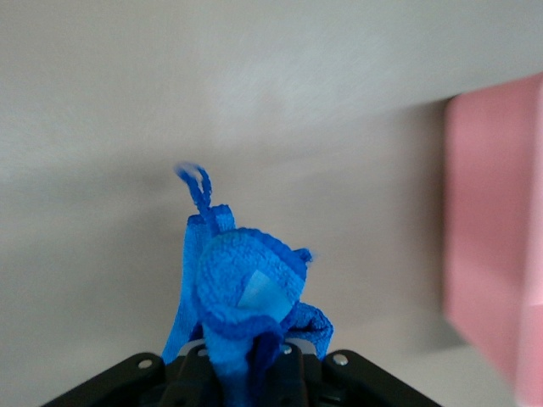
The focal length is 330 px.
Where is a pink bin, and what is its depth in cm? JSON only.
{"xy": [495, 123], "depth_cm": 22.1}
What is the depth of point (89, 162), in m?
0.236
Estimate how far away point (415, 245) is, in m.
0.288
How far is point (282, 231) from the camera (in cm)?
26.8
